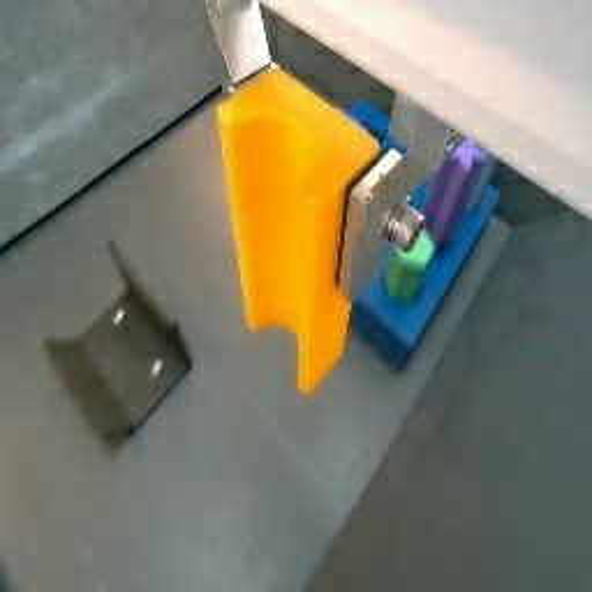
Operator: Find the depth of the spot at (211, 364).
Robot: 41.9 cm
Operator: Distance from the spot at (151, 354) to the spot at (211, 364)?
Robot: 7.0 cm
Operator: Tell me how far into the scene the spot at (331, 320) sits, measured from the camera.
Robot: 15.6 cm
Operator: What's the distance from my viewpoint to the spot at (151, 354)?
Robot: 41.7 cm
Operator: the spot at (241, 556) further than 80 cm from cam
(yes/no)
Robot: no
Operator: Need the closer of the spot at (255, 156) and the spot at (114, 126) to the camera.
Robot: the spot at (255, 156)
